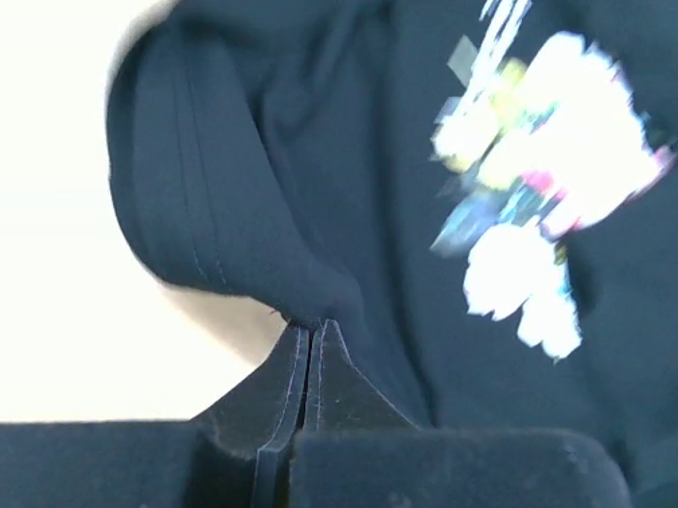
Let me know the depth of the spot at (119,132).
~268 mm
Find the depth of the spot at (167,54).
~276 mm
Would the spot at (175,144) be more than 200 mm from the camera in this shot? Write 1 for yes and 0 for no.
1
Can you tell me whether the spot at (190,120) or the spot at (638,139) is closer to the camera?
The spot at (190,120)
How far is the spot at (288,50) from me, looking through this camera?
~300 mm
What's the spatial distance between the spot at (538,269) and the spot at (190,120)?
~232 mm
